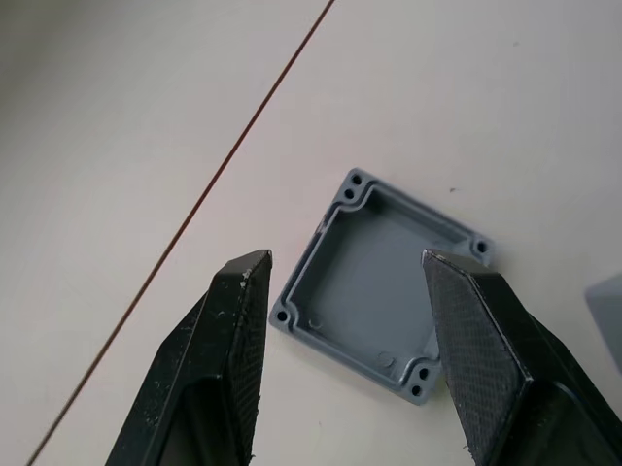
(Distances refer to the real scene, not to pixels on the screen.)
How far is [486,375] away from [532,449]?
0.013 m

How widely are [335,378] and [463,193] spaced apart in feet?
0.344

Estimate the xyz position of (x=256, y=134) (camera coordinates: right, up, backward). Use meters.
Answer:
(-0.030, 0.053, -0.206)

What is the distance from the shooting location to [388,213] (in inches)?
7.27

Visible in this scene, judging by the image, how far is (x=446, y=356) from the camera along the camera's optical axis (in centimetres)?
8.5

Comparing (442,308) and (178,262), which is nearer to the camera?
(442,308)

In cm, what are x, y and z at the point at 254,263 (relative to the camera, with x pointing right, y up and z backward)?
(-1.2, -0.7, -8.1)

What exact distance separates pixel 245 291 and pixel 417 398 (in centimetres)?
11.1

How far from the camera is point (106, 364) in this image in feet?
0.609

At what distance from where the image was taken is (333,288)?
6.99 inches

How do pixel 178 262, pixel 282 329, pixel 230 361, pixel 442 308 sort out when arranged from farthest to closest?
pixel 178 262, pixel 282 329, pixel 442 308, pixel 230 361

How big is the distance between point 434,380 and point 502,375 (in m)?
0.101

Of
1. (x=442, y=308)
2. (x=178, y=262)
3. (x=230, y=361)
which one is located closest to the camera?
(x=230, y=361)

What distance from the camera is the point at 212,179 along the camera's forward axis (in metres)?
0.202

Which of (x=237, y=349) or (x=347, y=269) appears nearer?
(x=237, y=349)

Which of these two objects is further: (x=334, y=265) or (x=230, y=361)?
(x=334, y=265)

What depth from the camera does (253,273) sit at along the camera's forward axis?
7.7 cm

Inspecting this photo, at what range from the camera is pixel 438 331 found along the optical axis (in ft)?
0.309

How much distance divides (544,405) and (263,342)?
5.2 centimetres

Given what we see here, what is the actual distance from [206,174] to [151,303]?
72mm

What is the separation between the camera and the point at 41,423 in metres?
0.181

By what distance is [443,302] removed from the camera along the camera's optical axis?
88 mm

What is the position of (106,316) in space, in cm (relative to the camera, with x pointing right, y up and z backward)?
(-10.2, -4.2, -18.9)
